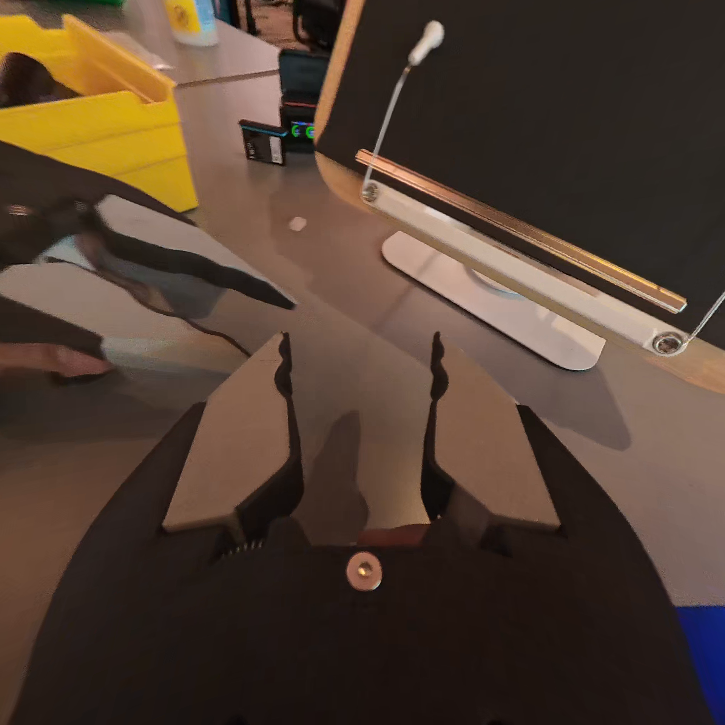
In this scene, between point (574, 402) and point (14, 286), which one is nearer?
point (14, 286)

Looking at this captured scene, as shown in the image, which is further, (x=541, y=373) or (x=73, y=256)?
(x=541, y=373)

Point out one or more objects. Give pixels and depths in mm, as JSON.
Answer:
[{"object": "tiny pale scrap", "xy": [297, 223], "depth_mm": 324}, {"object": "grey tabletop", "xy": [353, 274], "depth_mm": 294}, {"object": "yellow bin", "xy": [118, 129], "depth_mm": 233}, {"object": "black stand", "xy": [549, 118], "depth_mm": 166}, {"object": "small black pack", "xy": [263, 144], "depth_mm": 374}]

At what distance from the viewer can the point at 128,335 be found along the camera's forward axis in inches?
4.71

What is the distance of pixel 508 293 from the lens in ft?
0.976

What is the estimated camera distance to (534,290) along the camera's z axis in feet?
0.578

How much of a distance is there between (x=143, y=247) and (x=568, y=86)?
0.233 m

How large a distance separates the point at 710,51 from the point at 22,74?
1.543 ft

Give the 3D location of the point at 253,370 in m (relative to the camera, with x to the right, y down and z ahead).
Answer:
(-0.037, 0.003, 0.104)

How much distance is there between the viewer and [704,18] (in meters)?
0.135

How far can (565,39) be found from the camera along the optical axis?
0.510 ft

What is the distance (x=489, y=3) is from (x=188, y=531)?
10.66 inches

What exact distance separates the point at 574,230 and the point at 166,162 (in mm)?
329

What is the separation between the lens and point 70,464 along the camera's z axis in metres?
0.178

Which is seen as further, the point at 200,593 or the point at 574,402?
the point at 574,402

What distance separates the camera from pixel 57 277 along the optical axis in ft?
0.389

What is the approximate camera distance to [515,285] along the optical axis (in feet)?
0.612

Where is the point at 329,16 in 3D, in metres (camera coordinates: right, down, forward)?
(-0.201, -2.083, 1.833)
